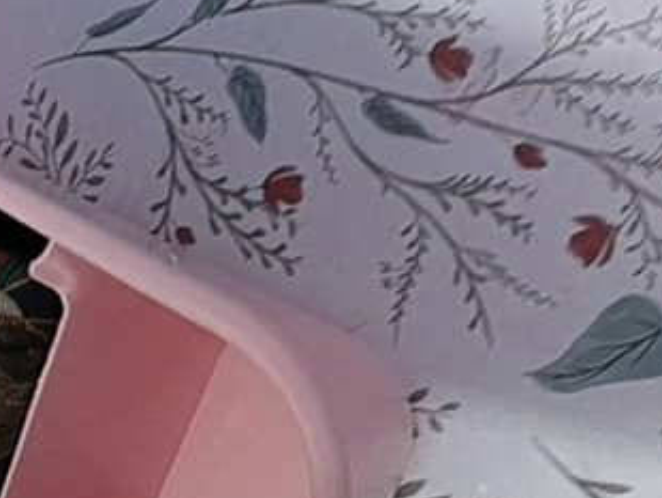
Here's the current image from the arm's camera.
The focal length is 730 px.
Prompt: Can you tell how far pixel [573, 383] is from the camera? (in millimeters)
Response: around 157 millimeters

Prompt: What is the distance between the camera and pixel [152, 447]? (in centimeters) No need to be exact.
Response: around 17 centimeters

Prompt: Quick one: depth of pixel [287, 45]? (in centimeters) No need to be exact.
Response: around 19 centimeters

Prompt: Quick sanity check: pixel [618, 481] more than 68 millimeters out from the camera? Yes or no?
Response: yes

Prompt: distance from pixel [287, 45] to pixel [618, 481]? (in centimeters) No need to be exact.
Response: around 14 centimeters

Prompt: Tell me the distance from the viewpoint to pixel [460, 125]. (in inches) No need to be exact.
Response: around 7 inches

